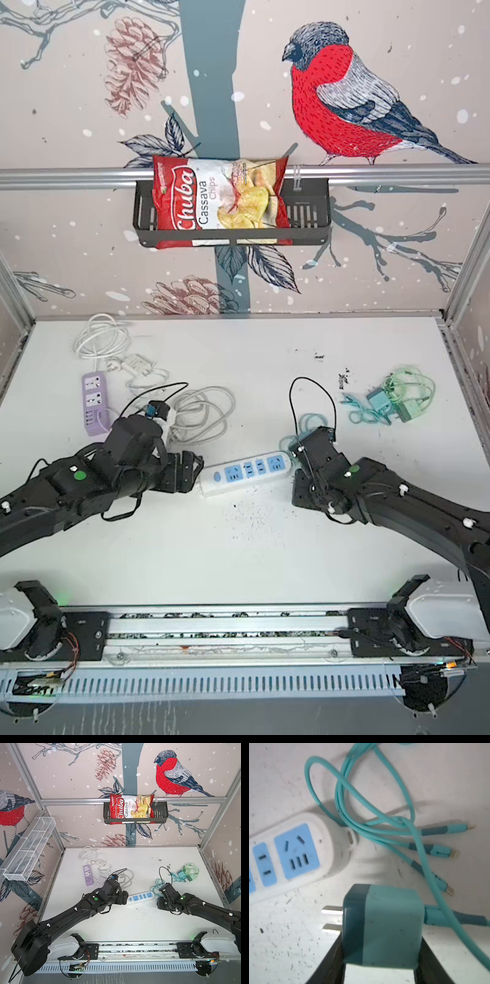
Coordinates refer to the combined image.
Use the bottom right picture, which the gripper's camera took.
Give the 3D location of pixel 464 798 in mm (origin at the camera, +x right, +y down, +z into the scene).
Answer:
(75, -47, 99)

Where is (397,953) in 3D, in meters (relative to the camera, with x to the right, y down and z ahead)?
(0.015, 0.044, 0.071)

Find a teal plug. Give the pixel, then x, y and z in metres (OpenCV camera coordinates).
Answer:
[381, 922], at (0.007, 0.029, 0.070)

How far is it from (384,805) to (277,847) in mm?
94

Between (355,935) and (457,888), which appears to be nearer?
(355,935)

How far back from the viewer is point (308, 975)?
0.154m

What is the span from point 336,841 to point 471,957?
0.466 ft

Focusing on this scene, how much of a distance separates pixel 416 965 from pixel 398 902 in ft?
0.109

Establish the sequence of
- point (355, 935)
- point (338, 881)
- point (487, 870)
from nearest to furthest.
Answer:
point (355, 935) → point (487, 870) → point (338, 881)

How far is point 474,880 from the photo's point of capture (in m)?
0.102

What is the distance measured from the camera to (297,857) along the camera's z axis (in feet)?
0.365

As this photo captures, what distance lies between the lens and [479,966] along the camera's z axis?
10.5 centimetres

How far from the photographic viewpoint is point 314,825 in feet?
0.345

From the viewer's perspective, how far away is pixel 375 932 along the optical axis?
2.80 inches

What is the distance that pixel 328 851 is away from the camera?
0.104m

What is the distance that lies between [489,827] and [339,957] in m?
0.132

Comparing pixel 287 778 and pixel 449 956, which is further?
pixel 287 778

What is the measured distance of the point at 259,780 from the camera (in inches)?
5.93
